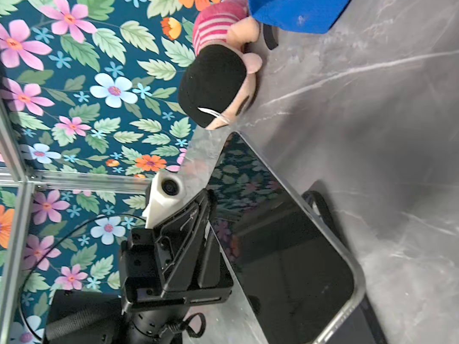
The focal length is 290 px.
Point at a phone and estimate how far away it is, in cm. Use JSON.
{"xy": [299, 275], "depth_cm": 14.8}
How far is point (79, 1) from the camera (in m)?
0.43
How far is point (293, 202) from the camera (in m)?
0.16
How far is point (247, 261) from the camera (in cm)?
18.3
